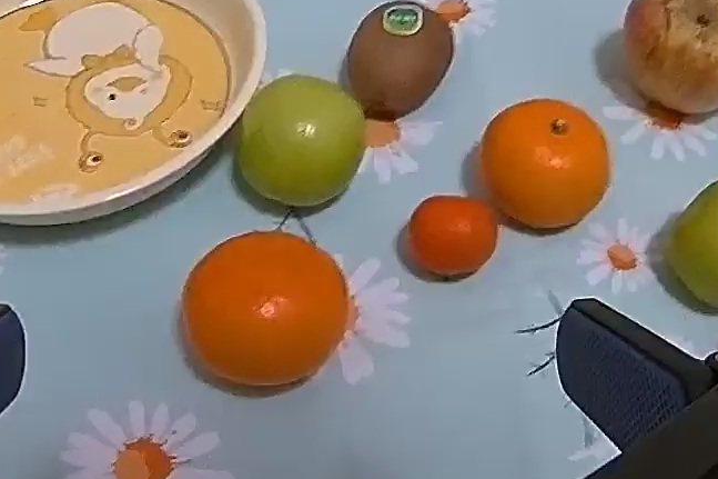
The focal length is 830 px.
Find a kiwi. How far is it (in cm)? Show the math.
Position in the image: (402, 47)
Edges: (353, 39), (440, 82)
Span in pixels = sqrt((440 - 353)^2 + (82 - 39)^2) = 97 px
Physical span ≈ 4.6 cm
Distance from the camera = focal length * physical span / span in pixels = 830 * 4.6 / 97 = 39.4 cm
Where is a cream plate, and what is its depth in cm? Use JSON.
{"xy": [69, 77], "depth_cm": 41.6}
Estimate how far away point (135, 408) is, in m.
0.295
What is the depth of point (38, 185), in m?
0.365
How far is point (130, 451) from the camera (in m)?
0.282
